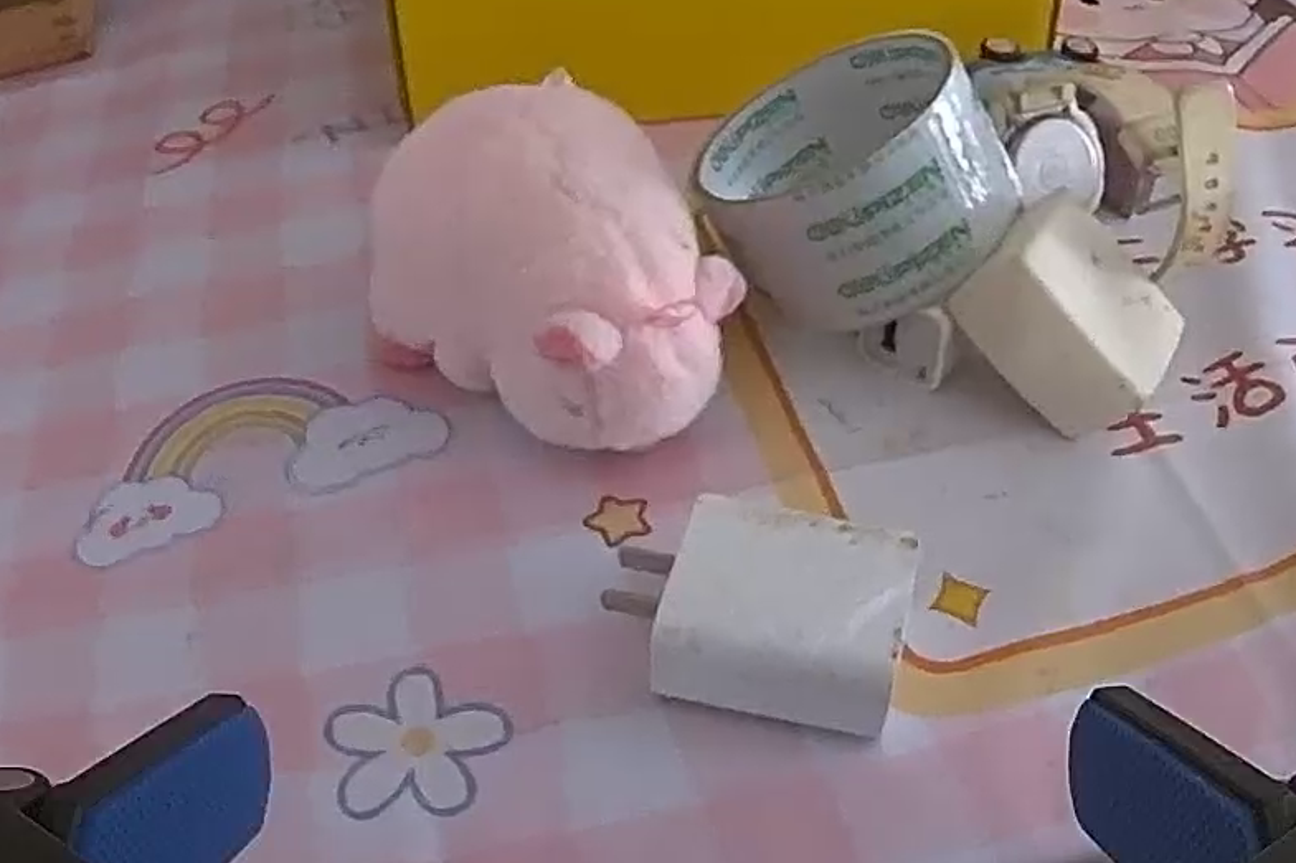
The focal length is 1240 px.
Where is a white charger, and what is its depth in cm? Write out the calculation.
Pixel: (783, 637)
Edges: (736, 713), (780, 504)
Size in pixels = √((780 - 736)² + (713 - 504)²) = 214 px
True size ≈ 4.6 cm
Distance from the camera = focal length × true size / size in pixels = 1240 × 4.6 / 214 = 26.7 cm
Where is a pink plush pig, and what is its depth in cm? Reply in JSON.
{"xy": [548, 266], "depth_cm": 28.0}
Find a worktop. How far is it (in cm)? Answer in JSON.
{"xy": [12, 522], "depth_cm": 30.1}
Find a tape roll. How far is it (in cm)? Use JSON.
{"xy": [862, 175], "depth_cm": 29.6}
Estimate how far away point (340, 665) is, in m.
0.270
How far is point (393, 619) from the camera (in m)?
0.279
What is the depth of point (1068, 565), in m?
0.288
